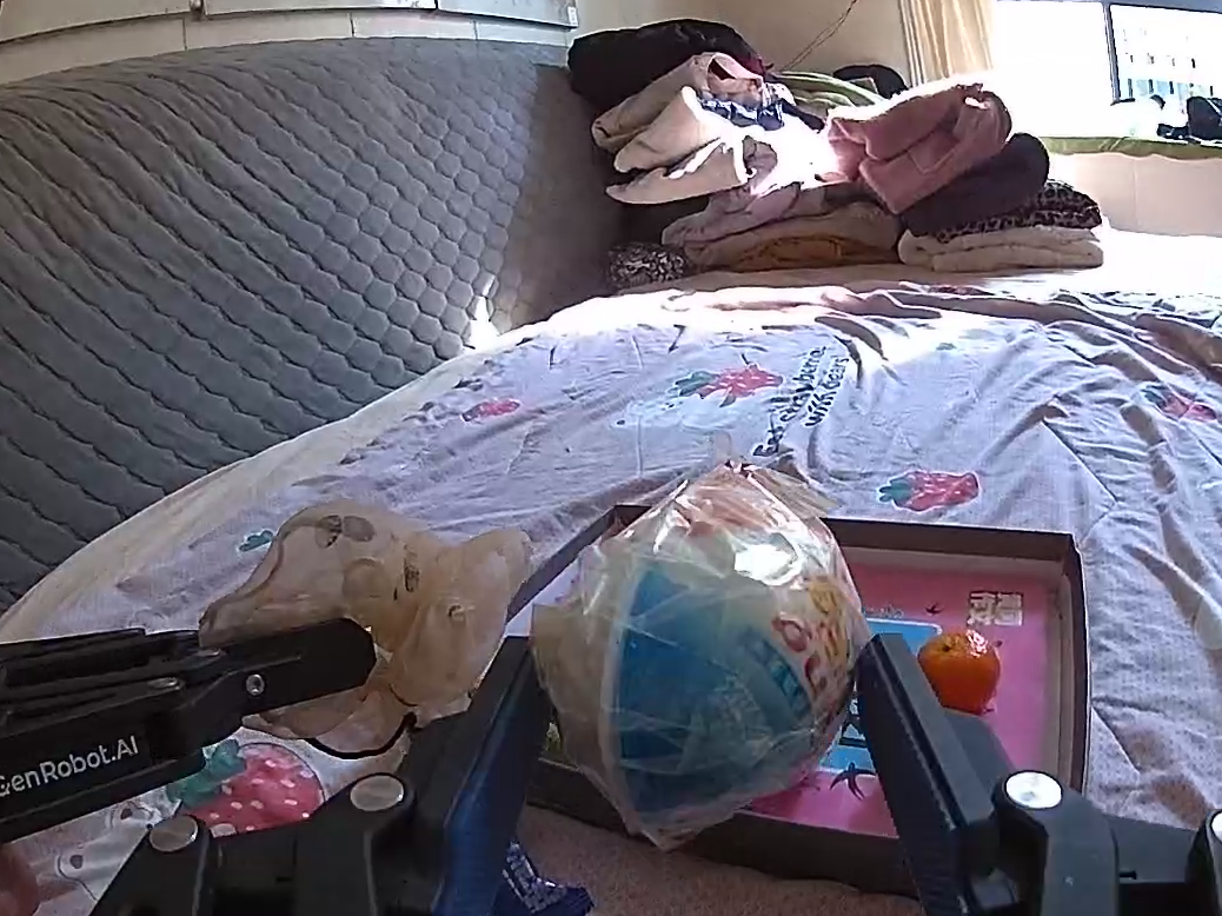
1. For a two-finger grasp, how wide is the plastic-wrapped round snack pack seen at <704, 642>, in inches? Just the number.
2.0
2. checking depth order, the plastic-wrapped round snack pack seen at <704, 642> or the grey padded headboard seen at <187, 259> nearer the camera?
plastic-wrapped round snack pack
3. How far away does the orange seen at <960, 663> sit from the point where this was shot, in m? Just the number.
0.294
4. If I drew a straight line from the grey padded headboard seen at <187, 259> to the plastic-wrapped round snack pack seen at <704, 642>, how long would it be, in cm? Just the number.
92.3
